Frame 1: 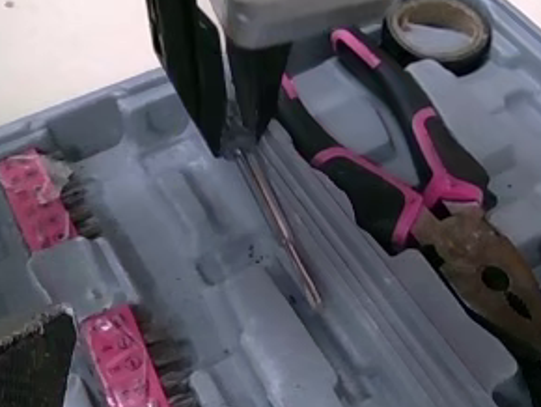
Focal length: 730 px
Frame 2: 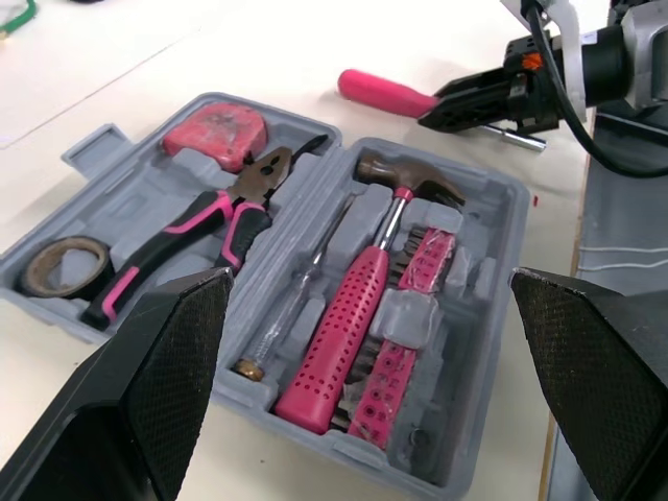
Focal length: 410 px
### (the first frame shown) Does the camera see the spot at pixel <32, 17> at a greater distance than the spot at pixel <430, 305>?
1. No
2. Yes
2

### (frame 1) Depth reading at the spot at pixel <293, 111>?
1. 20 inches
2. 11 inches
2

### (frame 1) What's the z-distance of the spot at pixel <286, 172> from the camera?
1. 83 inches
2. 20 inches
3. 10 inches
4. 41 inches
3

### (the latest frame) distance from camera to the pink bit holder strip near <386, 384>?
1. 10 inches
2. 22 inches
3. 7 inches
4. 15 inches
3

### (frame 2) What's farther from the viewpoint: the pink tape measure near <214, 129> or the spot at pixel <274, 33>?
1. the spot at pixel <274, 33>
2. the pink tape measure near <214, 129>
1

